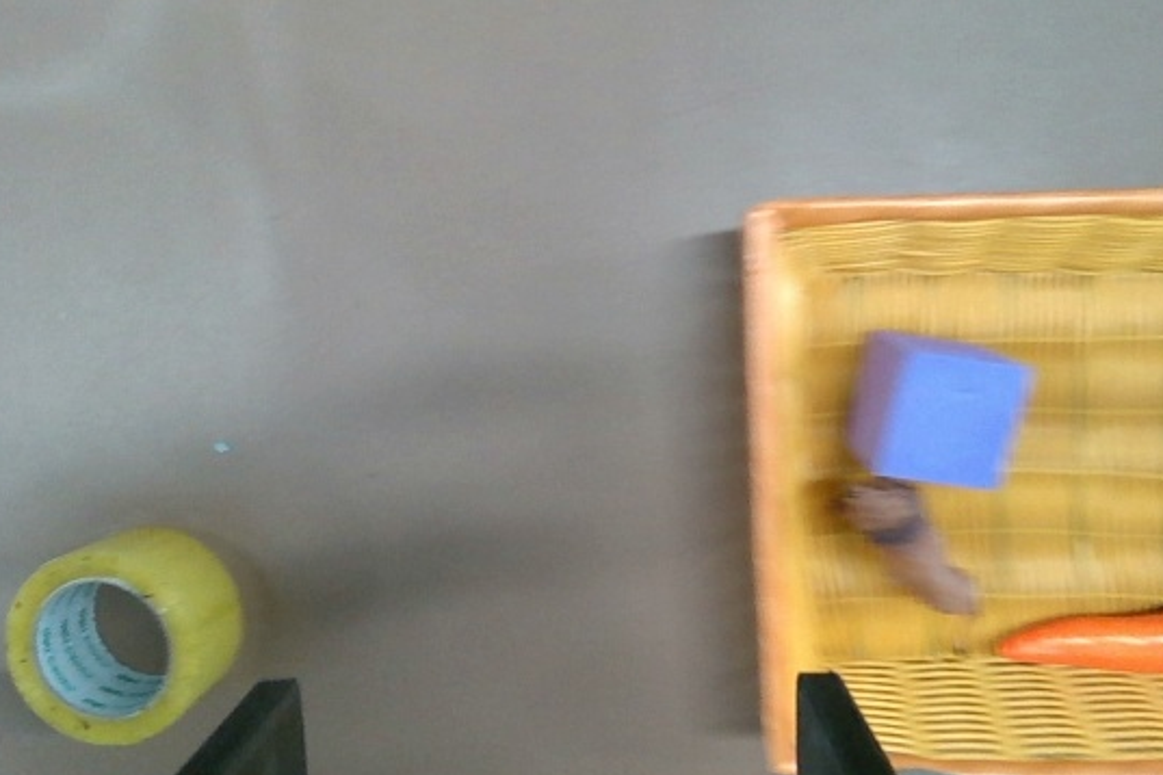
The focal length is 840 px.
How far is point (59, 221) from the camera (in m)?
0.48
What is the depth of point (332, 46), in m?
0.46
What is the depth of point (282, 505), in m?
0.49
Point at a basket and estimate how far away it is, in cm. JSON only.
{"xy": [1146, 301], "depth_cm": 43.7}
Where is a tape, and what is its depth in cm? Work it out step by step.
Location: (72, 680)
Opposite edges: (82, 548), (170, 724)
Size in the image = √((170 − 82)² + (724 − 548)²) = 197 px
Physical size ≈ 10.8 cm
Distance = focal length × physical size / size in the image = 840 × 10.8 / 197 = 46.1 cm
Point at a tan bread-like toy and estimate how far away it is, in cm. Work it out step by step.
Location: (886, 509)
Opposite edges: (887, 564), (937, 533)
Size in the image = √((937 − 887)² + (564 − 533)²) = 59 px
Physical size ≈ 2.8 cm
Distance = focal length × physical size / size in the image = 840 × 2.8 / 59 = 39.9 cm
